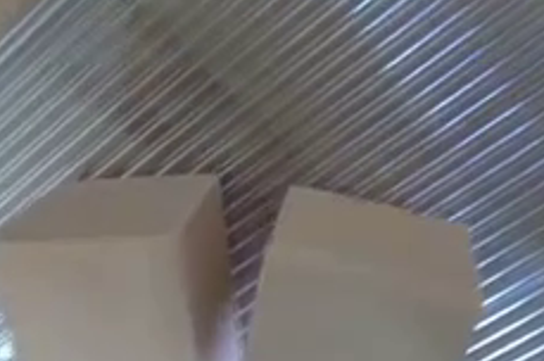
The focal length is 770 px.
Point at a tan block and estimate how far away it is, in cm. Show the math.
Pixel: (369, 302)
Edges: (258, 295), (465, 349)
Apparent size = √((465 - 258)² + (349 - 295)²) = 214 px
Real size ≈ 2.8 cm
Distance from the camera = focal length · real size / apparent size = 770 · 2.8 / 214 = 10.1 cm
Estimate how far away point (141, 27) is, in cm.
11.6
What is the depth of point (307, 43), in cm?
11.4
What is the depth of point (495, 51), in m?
0.111
